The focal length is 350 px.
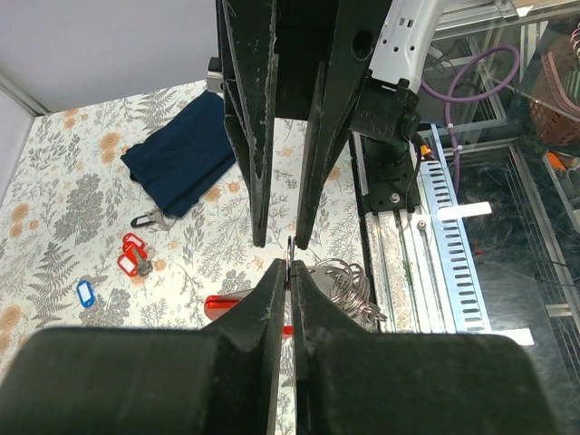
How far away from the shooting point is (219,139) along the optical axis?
24.43 inches

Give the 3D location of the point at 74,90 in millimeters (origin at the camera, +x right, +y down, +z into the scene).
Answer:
(-501, -304, 803)

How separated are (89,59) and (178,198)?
0.41 metres

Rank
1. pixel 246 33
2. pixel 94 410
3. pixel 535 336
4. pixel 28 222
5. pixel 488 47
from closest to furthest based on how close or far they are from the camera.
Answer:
pixel 94 410 < pixel 246 33 < pixel 535 336 < pixel 488 47 < pixel 28 222

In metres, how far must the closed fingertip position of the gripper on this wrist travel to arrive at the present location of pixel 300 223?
0.02

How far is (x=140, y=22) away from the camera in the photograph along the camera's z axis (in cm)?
66.8

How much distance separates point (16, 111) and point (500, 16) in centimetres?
102.5

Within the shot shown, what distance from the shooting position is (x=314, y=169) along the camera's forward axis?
135 mm

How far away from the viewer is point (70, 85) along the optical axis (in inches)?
31.10

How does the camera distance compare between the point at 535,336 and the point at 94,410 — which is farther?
the point at 535,336

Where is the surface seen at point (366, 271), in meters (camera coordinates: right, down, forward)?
(0.102, 0.067, 0.484)

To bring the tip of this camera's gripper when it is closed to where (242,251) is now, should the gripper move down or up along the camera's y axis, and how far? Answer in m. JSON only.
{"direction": "down", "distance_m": 0.026}

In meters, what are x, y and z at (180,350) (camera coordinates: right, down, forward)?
(-0.011, 0.012, 0.034)

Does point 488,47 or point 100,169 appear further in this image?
point 100,169

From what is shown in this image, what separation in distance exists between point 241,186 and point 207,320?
22.2 centimetres

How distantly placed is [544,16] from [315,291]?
2.501 ft

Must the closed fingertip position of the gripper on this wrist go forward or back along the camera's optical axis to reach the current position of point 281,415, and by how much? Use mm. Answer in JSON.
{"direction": "forward", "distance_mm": 279}

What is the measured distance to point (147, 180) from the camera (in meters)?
0.61

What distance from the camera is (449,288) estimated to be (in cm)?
44.9

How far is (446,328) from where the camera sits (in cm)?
42.9

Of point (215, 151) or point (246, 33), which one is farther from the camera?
point (215, 151)

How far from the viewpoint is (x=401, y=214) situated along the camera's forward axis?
50.7cm

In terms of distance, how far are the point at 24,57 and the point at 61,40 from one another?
0.344ft

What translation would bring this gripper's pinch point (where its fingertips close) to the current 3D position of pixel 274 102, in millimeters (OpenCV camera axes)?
(-3, -64, -16)

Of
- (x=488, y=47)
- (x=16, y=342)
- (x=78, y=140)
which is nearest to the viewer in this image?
(x=16, y=342)

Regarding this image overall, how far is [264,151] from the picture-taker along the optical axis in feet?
0.44

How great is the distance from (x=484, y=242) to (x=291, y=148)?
32.9 cm
